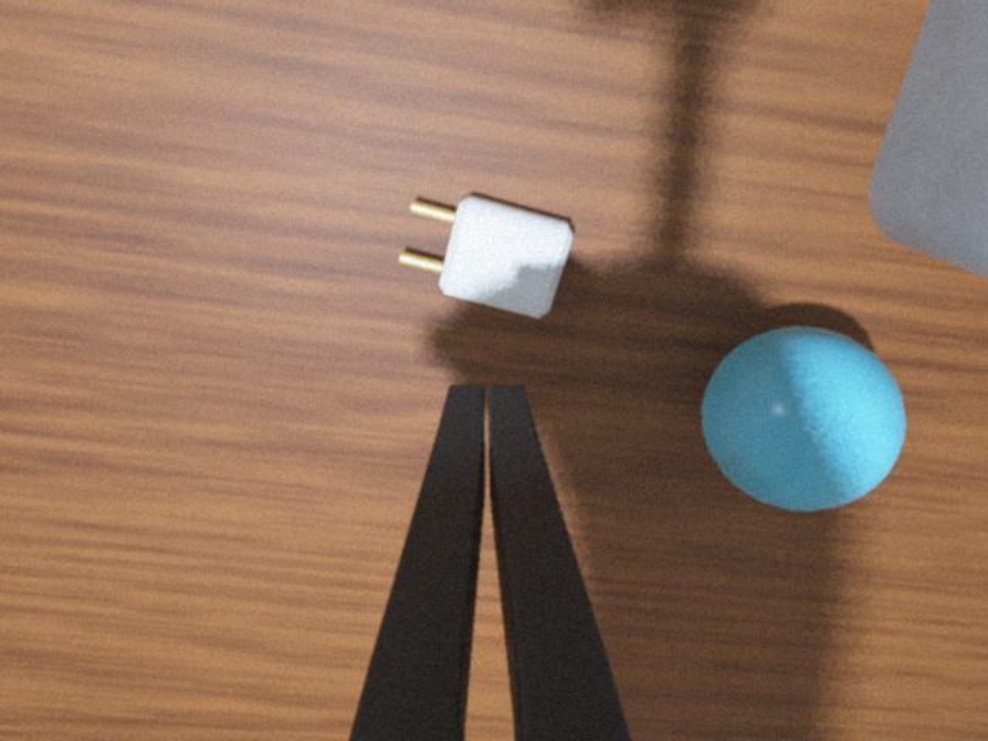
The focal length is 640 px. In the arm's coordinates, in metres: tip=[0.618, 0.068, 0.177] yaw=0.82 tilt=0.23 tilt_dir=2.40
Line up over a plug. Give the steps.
Plug: pixel (499, 255)
Going straight down, the gripper lands at: (486, 295)
Gap right in the image ≈ 0.004 m
Gap up in the image ≈ 0.015 m
Image right, in the arm's axes = (cos(yaw), sin(yaw)) = (cos(0.82), sin(0.82)) = (0.682, 0.731)
Image up, in the arm's axes = (-sin(yaw), cos(yaw)) = (-0.731, 0.682)
Move = gap right * image right + gap up * image up = 0.004 * (0.682, 0.731) + 0.015 * (-0.731, 0.682) = (-0.008, 0.013) m
Goal = tip + move = (0.618, 0.068) + (-0.008, 0.013) = (0.610, 0.081) m
Length of the move = sqrt((-0.008)^2 + 0.013^2) = 0.015 m
Lined up to begin with (within 0.02 m)? 0.015 < 0.02, so yes
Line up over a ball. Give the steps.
Ball: pixel (803, 419)
Going straight down, the gripper lands at: (486, 295)
Gap right in the image ≈ 0.100 m
Gap up in the image ≈ -0.027 m
Image right, in the arm's axes = (cos(yaw), sin(yaw)) = (cos(0.82), sin(0.82)) = (0.682, 0.731)
Image up, in the arm's axes = (-sin(yaw), cos(yaw)) = (-0.731, 0.682)
Move = gap right * image right + gap up * image up = 0.100 * (0.682, 0.731) + (-0.027) * (-0.731, 0.682) = (0.088, 0.055) m
Goal = tip + move = (0.618, 0.068) + (0.088, 0.055) = (0.706, 0.123) m
Length of the move = sqrt(0.088^2 + 0.055^2) = 0.104 m
Lined up to begin with (within 0.02 m)? 0.104 >= 0.02, so no
